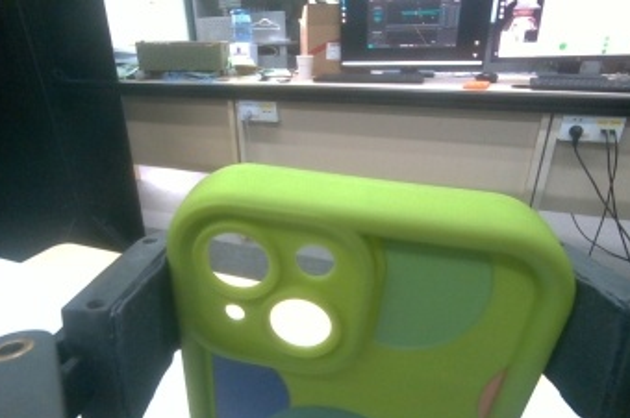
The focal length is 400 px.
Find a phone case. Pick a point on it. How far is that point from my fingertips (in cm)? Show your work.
Where the fingertips would meet: at (339, 245), depth ≈ 11.2 cm
Phone case: at (377, 341), depth ≈ 8.1 cm
Forward = object depth − fingertip depth = 8.1 − 11.2 = -3.1 cm
Right of the fingertips ≈ 0.5 cm
Down from the fingertips ≈ 1.7 cm
Total distance = √(forward² + right² + down²) = √((-3.1)² + 0.5² + 1.7²) = 3.6 cm
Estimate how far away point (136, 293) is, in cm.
7.0
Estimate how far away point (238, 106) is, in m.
1.677
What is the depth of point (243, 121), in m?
1.706
